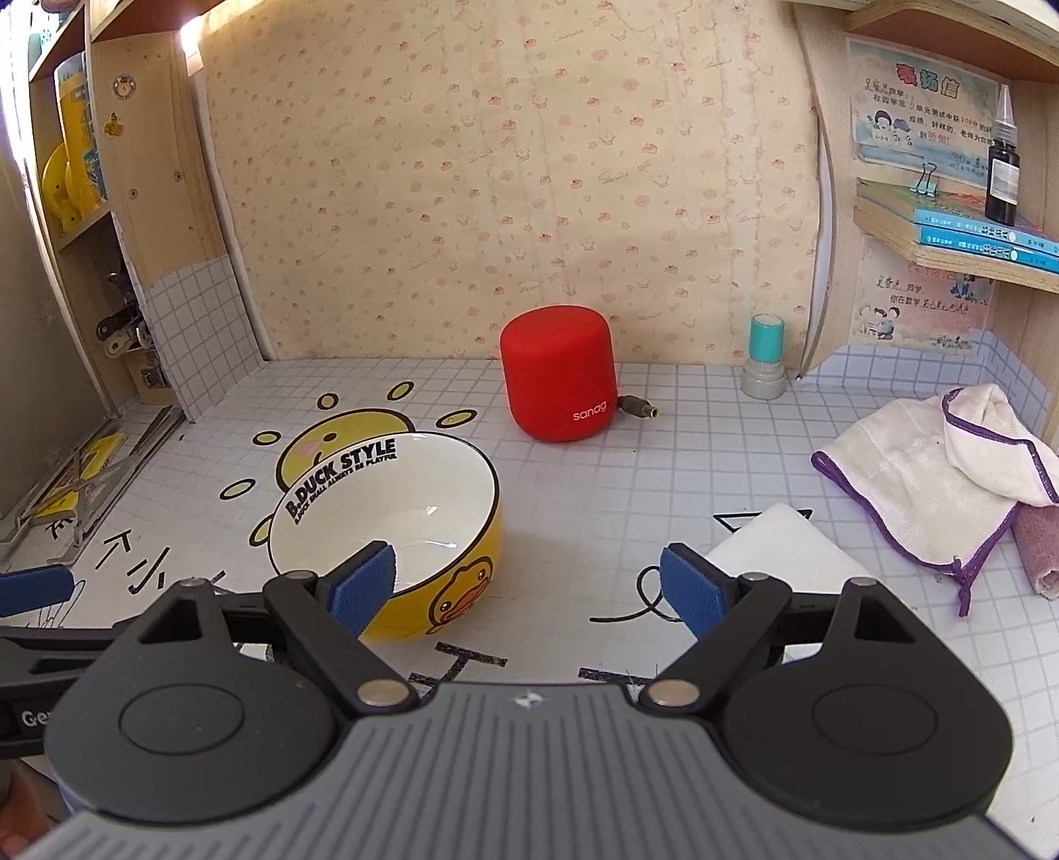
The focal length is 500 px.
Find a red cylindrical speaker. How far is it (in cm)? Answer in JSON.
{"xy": [561, 373], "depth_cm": 32.4}
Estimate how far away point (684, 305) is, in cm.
40.4
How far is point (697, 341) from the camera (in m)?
0.420
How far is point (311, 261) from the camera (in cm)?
46.9
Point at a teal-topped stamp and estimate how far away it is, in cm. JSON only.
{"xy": [766, 357], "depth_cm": 35.7}
